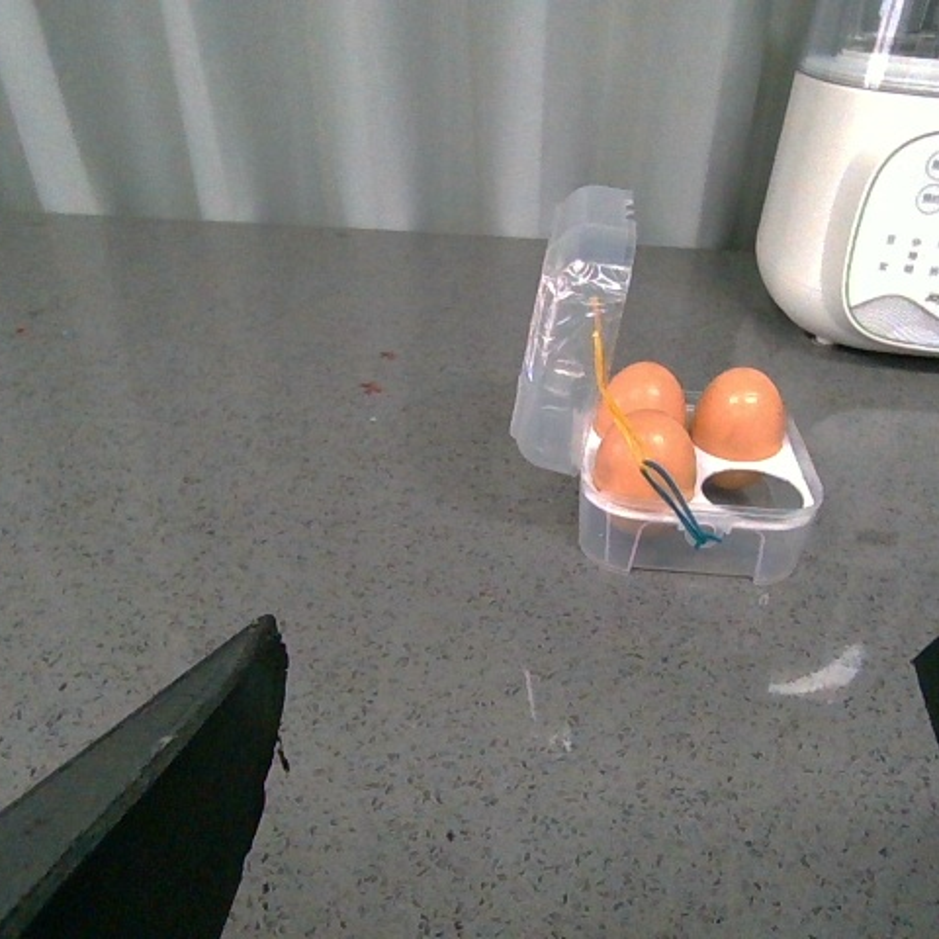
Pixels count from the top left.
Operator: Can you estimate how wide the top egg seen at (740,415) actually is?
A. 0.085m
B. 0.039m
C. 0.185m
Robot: B
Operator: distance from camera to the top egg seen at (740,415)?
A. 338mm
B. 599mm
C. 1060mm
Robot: A
